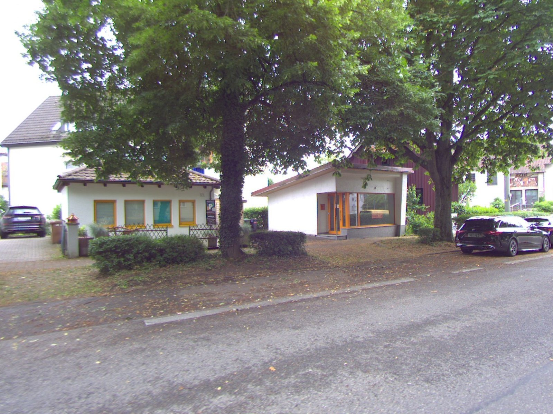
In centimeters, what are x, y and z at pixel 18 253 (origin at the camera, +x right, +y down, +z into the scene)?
(-814, 141, 1107)

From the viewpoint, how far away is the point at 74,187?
13722 millimetres

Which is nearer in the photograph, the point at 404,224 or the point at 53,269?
the point at 53,269

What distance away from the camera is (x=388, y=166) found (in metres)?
19.9

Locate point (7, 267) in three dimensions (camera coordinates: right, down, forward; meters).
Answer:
(-6.59, 1.42, 8.61)

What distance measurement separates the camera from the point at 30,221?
691 inches

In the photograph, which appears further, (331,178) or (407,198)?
(407,198)

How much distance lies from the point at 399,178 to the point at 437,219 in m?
6.26

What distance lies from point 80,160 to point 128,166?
1.49 meters

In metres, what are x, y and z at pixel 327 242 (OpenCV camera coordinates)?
(2.32, 1.52, 15.27)

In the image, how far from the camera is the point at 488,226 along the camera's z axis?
1185 cm

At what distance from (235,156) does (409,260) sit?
19.2ft

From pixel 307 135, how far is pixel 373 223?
12.9 meters

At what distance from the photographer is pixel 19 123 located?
28096 mm

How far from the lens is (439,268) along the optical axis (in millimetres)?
8650

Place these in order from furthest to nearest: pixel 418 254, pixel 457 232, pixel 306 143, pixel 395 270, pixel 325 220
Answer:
pixel 325 220 → pixel 457 232 → pixel 418 254 → pixel 306 143 → pixel 395 270

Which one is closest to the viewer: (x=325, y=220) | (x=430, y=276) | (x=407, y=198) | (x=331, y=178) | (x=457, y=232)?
(x=430, y=276)

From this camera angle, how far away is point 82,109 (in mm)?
8890

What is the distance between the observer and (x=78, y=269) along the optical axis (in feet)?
27.8

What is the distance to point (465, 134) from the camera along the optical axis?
14.2 m

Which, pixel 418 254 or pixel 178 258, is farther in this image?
pixel 418 254

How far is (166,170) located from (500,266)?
9.12 m

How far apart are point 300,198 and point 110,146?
13.4 metres
